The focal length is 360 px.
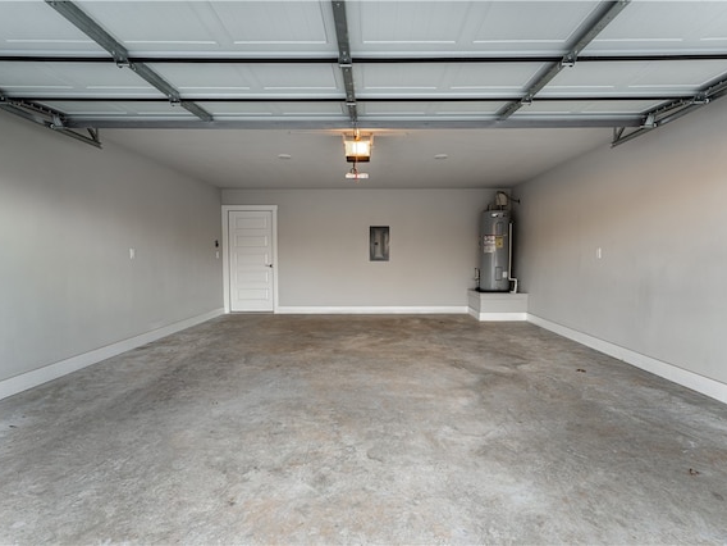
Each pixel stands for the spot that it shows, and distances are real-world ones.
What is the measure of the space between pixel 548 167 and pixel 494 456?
15.7ft

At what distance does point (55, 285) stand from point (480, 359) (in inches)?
177

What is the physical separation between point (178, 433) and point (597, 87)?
3938 millimetres

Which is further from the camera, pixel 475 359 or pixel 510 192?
pixel 510 192

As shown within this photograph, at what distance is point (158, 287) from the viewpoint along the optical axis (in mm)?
5146

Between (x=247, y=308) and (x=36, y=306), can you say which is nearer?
(x=36, y=306)

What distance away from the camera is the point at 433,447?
7.24 ft

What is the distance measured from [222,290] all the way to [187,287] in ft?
4.32

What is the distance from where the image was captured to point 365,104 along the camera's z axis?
303 centimetres

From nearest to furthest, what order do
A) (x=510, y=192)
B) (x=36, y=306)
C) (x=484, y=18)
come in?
(x=484, y=18)
(x=36, y=306)
(x=510, y=192)

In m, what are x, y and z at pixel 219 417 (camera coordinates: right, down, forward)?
(-1.07, 1.07, 2.68)

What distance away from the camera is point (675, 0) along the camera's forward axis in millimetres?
1750

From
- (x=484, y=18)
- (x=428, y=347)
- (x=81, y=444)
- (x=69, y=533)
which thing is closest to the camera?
(x=69, y=533)

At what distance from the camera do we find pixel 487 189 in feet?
23.4

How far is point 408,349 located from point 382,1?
3.69 metres

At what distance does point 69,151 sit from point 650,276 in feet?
20.0

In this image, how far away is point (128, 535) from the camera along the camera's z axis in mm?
1551

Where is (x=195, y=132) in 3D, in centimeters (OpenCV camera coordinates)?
(-177, -148, 382)

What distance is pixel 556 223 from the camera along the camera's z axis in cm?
547

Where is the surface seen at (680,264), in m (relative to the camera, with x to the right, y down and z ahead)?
(2.97, -0.08, 3.26)

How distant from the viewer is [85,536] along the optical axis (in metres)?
1.55

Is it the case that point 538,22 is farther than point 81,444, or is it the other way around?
point 81,444

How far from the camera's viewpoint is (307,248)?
731 centimetres
